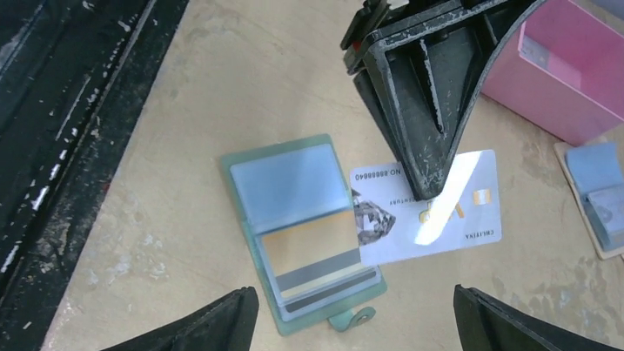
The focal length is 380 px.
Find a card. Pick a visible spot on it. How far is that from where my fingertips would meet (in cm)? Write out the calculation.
Where the fingertips would meet: pixel (354, 306), depth ≈ 14.6 cm
Card: pixel (409, 228), depth ≈ 21.0 cm
Ahead = object depth - fingertip depth = 21.0 - 14.6 = 6.4 cm
Right of the fingertips ≈ 2.9 cm
Down from the fingertips ≈ -2.7 cm
Straight-line distance = sqrt(ahead^2 + right^2 + down^2) = sqrt(6.4^2 + 2.9^2 + (-2.7)^2) = 7.5 cm
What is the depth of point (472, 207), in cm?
21.7
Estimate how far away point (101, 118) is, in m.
0.31
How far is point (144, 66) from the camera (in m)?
0.33
